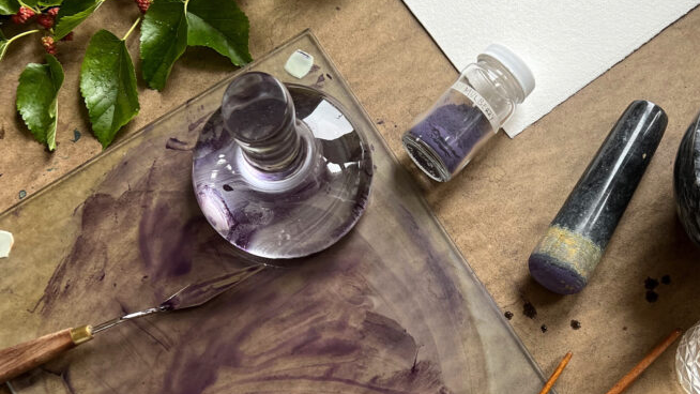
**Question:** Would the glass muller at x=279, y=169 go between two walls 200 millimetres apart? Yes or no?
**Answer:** yes

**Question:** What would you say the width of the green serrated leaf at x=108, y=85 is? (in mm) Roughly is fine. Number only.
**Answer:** 32

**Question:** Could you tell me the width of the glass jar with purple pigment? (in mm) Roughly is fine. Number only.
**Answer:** 36

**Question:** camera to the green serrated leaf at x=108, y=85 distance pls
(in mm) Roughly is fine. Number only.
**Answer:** 559

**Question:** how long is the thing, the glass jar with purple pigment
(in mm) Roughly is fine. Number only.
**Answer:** 83

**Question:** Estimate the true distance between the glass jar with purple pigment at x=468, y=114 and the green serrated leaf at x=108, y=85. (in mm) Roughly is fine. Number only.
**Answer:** 206

